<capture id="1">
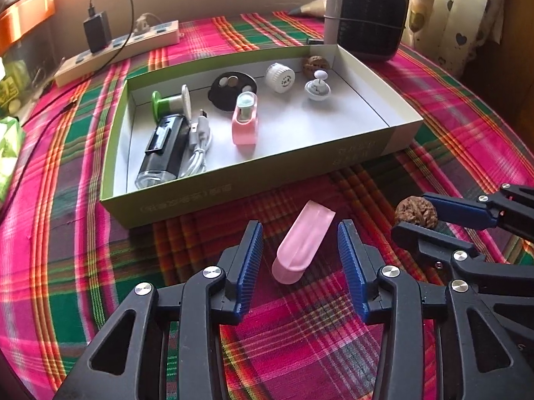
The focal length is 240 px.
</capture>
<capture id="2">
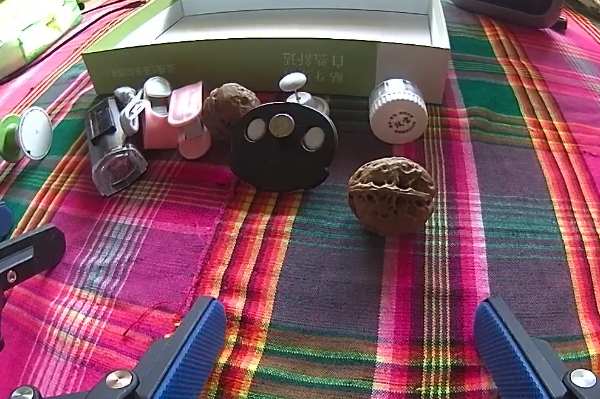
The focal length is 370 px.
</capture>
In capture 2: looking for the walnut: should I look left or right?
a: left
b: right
b
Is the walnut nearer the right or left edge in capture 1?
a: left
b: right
b
